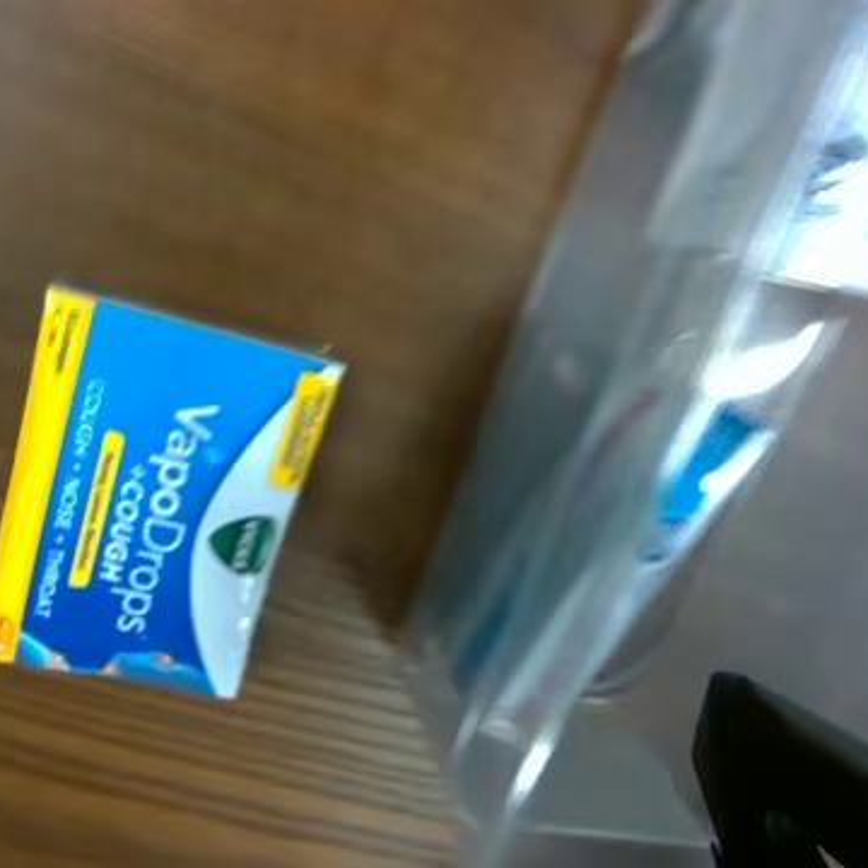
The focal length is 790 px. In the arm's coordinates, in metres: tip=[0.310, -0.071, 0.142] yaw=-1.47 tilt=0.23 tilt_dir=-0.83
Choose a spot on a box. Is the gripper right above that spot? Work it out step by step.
Box: at (174, 411)
Going straight down, the gripper lands at: (235, 416)
Error right in the picture ~ -0.016 m
Error up in the picture ~ 0.003 m
Picture right, in the arm's axes = (cos(yaw), sin(yaw)) = (cos(-1.47), sin(-1.47)) = (0.101, -0.995)
Picture up, in the arm's axes = (-sin(yaw), cos(yaw)) = (0.995, 0.101)
Move = error right * picture right + error up * picture up = -0.016 * (0.101, -0.995) + 0.003 * (0.995, 0.101) = (0.001, 0.016) m
New position = tip + move = (0.310, -0.071) + (0.001, 0.016) = (0.311, -0.055) m
Distance to move = sqrt(0.001**2 + 0.016**2) = 0.016 m
Lined up (within 0.02 m)? 0.016 < 0.02, so yes
